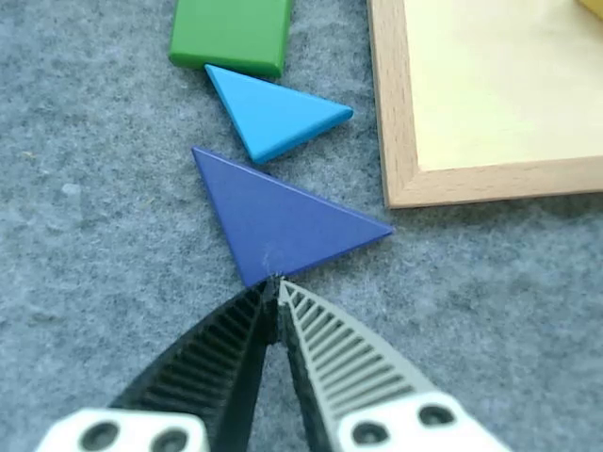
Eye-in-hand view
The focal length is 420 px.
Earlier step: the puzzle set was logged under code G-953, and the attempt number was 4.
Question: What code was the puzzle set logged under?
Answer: The puzzle set was logged under code G-953.

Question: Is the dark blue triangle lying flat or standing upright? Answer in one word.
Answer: Flat

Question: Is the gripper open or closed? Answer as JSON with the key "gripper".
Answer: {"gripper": "closed"}

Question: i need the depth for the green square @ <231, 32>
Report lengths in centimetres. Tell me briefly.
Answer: 12.9 centimeters.

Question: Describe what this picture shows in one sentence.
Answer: A gripper reaches over a grey felt-like surface holding several coloured flat shapes, with part of a wooden-framed tray at the upper right.

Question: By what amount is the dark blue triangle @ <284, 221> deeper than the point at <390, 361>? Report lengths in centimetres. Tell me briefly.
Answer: 3.5 centimeters farther.

